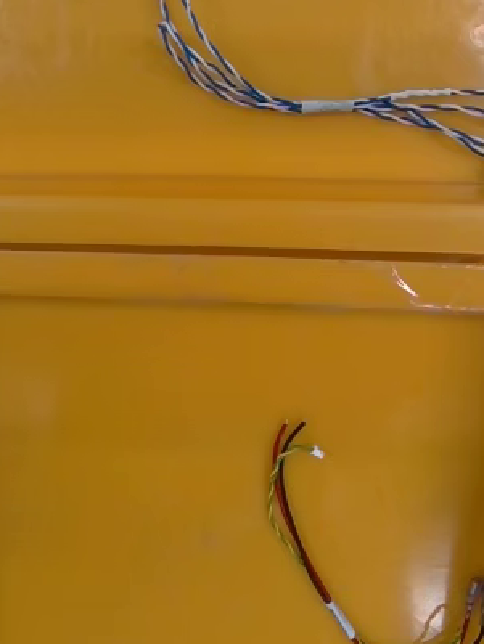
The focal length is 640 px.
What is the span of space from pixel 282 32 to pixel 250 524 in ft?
0.69

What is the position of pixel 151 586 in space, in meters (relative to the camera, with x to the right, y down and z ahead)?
(-0.045, 0.134, 0.307)

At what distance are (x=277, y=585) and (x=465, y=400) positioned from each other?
126 millimetres

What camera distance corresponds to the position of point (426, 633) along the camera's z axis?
31.4cm

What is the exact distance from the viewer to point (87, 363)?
0.28 meters

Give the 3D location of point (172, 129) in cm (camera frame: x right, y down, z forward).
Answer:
(-2.8, -7.6, 25.7)

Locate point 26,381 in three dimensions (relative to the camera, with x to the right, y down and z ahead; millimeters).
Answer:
(-98, 27, 281)

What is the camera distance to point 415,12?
249 millimetres

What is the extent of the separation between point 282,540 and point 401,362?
0.10 m

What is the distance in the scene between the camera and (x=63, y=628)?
0.31 meters

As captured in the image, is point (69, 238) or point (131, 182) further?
point (131, 182)

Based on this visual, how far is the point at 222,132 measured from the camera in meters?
0.26

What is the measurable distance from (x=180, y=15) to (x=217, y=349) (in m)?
0.13

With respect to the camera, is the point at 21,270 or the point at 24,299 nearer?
the point at 21,270

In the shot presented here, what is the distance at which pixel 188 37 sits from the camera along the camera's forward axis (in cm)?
24.9

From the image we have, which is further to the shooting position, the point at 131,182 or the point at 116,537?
the point at 116,537

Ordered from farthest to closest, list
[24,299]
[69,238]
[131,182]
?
[24,299] → [131,182] → [69,238]

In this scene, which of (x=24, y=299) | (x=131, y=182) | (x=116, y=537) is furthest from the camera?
(x=116, y=537)

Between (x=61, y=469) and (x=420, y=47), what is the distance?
23.2cm

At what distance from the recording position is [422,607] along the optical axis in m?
0.31

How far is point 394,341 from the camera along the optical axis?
0.913 ft

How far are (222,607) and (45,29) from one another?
273mm

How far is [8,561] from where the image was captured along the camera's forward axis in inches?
11.94
